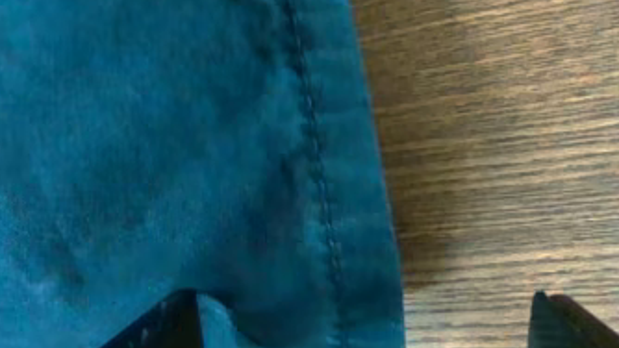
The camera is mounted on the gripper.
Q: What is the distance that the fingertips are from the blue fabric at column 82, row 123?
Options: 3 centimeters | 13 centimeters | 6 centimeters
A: 6 centimeters
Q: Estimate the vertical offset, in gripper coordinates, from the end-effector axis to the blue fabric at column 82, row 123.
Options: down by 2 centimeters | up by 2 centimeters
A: up by 2 centimeters
